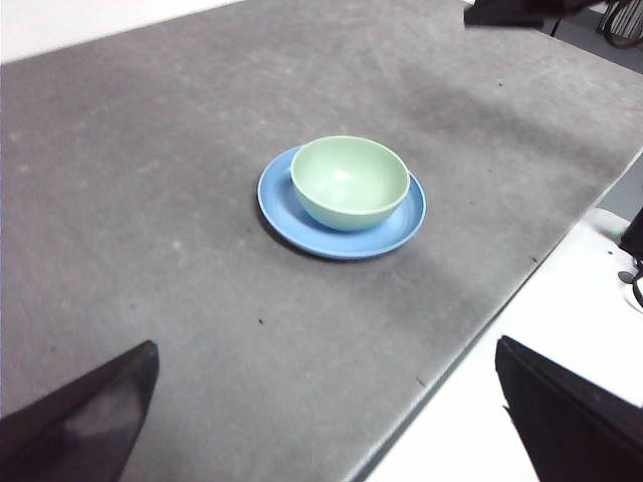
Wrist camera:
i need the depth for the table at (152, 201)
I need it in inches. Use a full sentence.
Looking through the camera, the table at (152, 201) is about 21.2 inches away.
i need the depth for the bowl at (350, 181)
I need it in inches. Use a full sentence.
Looking through the camera, the bowl at (350, 181) is about 22.2 inches away.
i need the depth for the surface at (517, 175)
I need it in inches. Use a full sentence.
Looking through the camera, the surface at (517, 175) is about 24.8 inches away.
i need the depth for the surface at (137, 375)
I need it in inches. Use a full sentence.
Looking through the camera, the surface at (137, 375) is about 4.3 inches away.
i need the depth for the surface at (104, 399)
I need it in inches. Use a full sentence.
Looking through the camera, the surface at (104, 399) is about 3.8 inches away.
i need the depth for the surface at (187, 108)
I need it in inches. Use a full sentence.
Looking through the camera, the surface at (187, 108) is about 26.4 inches away.
